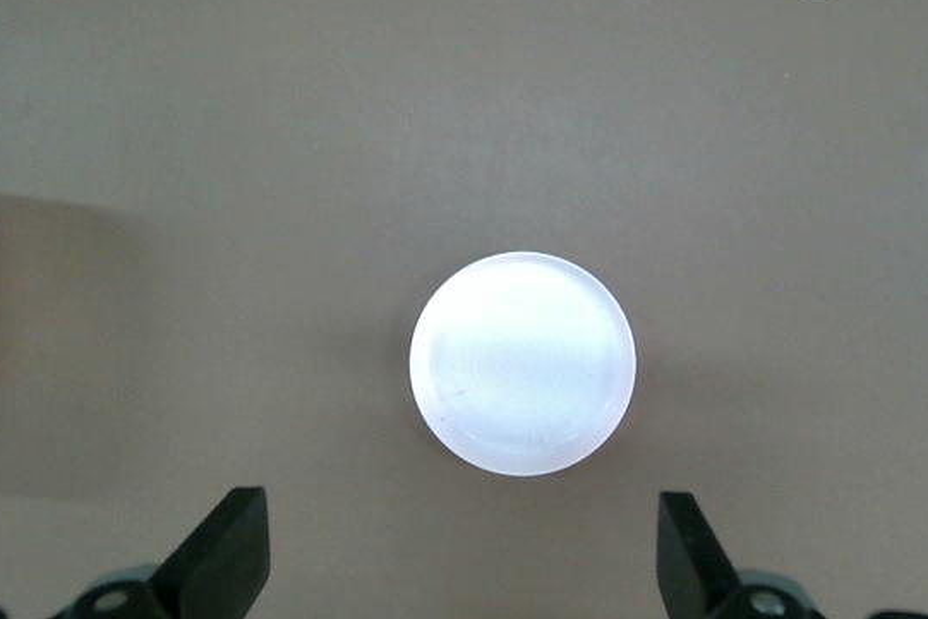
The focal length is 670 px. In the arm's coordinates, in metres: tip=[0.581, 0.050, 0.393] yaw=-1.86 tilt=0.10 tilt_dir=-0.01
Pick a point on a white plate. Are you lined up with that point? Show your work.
White plate: at (522, 348)
Going straight down, the gripper lands at: (510, 331)
Gap right in the image ≈ 0.010 m
Gap up in the image ≈ -0.015 m
Image right, in the arm's axes = (cos(yaw), sin(yaw)) = (cos(-1.86), sin(-1.86)) = (-0.285, -0.958)
Image up, in the arm's axes = (-sin(yaw), cos(yaw)) = (0.958, -0.285)
Move = gap right × image right + gap up × image up = 0.010 × (-0.285, -0.958) + (-0.015) × (0.958, -0.285) = (-0.017, -0.005) m
Goal = tip + move = (0.581, 0.050) + (-0.017, -0.005) = (0.564, 0.045) m
Distance to move = √((-0.017)² + (-0.005)²) = 0.018 m
Lined up (within 0.02 m)? 0.018 < 0.02, so yes
